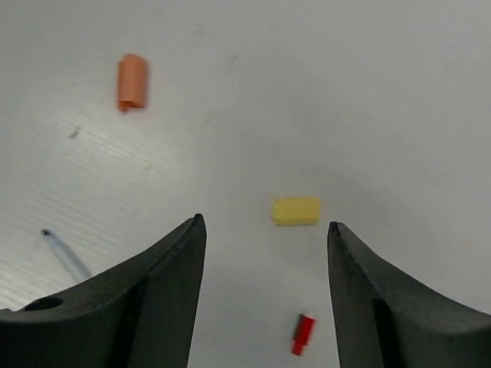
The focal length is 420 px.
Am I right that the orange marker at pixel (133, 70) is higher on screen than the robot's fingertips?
yes
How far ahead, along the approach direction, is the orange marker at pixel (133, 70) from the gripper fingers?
195 mm
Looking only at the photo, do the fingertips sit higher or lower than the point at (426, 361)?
higher
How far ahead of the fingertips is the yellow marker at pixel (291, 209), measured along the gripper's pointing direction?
131 mm
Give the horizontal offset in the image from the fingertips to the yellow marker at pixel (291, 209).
11 mm right
